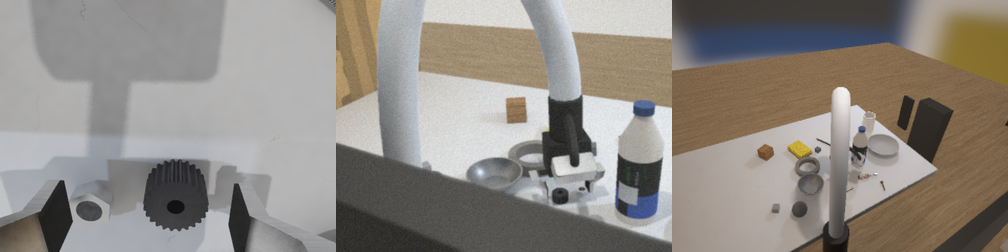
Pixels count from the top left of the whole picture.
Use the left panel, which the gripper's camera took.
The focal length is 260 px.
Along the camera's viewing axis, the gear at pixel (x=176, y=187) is 111 mm out.
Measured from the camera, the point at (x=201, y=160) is 125 mm away.
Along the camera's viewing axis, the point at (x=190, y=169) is 122 mm out.
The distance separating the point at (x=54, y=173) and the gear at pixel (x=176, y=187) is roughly 63 mm.
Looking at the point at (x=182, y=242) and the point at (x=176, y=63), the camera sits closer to the point at (x=176, y=63).
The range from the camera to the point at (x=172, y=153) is 124 mm.
